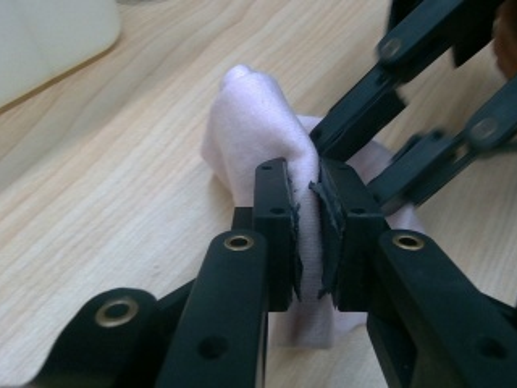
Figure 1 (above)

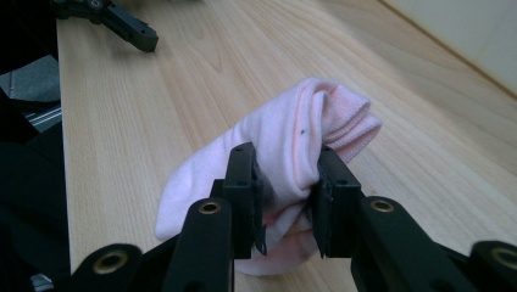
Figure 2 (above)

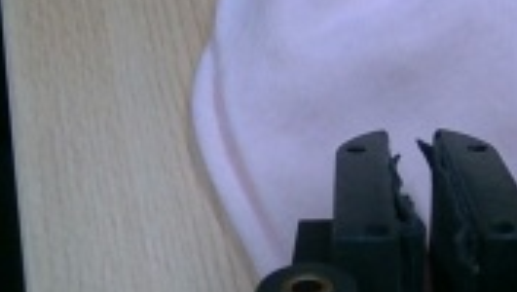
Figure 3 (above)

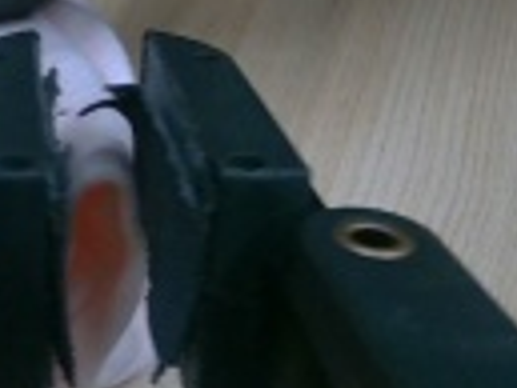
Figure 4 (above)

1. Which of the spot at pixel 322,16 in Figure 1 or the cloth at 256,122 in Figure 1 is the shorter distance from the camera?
Looks like the cloth at 256,122 in Figure 1.
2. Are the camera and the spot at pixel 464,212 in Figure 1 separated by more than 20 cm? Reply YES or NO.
NO
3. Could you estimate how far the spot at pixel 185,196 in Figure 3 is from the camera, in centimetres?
The spot at pixel 185,196 in Figure 3 sits about 12.6 cm away.
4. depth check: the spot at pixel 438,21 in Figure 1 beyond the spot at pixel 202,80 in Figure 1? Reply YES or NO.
NO
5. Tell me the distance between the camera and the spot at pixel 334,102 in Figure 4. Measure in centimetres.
It's 18.8 cm away.
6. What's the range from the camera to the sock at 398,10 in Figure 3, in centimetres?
I'd estimate 12.6 cm.
